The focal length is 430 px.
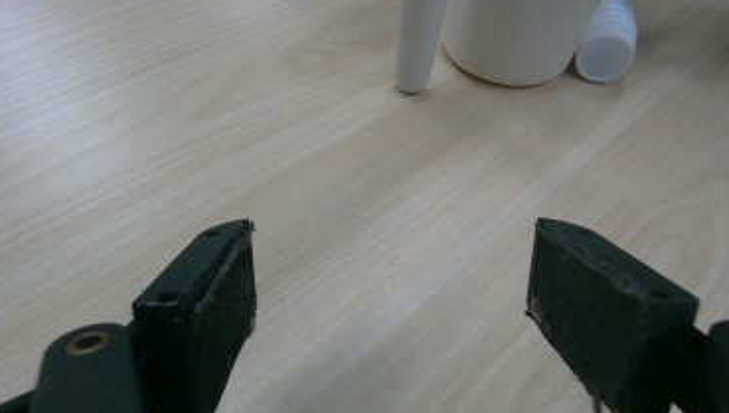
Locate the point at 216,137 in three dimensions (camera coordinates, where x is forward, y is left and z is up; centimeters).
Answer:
(19.2, 6.6, 3.1)

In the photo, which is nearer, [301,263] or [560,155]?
[301,263]

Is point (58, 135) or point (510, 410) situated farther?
point (58, 135)

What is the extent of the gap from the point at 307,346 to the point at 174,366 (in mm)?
76

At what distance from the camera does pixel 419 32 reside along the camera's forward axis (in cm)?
19.0

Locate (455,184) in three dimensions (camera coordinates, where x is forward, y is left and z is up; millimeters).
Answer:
(183, -39, 9)

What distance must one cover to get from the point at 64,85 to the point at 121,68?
0.090ft

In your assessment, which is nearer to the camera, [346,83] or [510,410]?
[510,410]

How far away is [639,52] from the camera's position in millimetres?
256

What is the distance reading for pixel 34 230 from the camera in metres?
0.156

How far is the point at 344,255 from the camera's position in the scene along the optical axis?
0.520 feet

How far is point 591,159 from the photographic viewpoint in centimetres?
19.8

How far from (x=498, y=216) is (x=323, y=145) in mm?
82

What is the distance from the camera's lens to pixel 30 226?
157mm

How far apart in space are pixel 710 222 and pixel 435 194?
11.5 centimetres

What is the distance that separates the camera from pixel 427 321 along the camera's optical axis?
14.5 cm

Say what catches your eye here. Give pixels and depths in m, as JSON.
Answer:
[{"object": "toothbrush handle", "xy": [421, 28], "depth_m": 0.188}]

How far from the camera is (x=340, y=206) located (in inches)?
6.80
